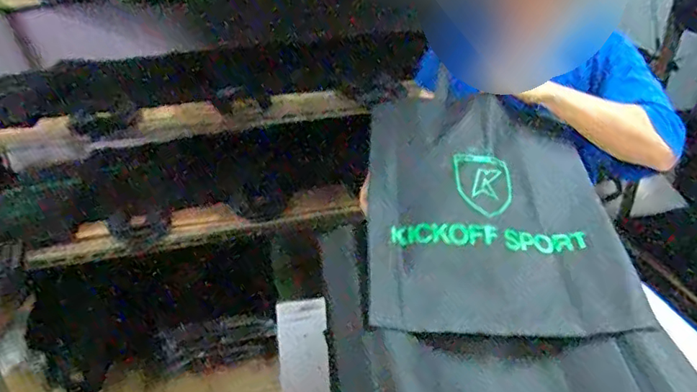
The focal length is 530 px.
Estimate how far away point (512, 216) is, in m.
0.724
